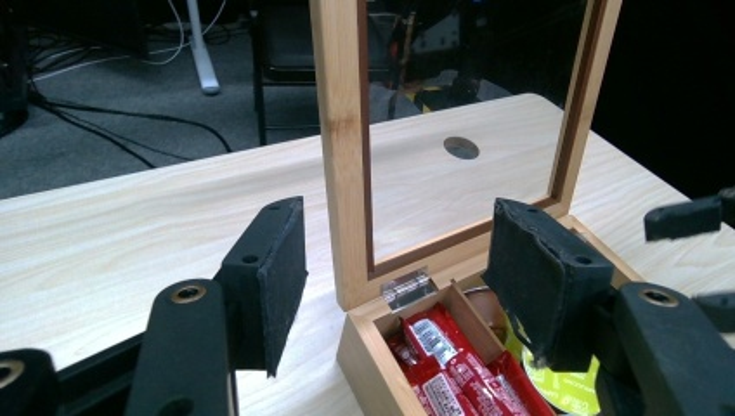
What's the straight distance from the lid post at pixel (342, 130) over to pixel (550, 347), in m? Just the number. 0.141
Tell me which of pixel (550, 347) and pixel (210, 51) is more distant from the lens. pixel (210, 51)
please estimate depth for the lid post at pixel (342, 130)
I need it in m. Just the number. 0.188
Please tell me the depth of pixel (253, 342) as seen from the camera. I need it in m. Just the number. 0.076
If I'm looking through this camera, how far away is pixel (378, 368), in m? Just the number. 0.217
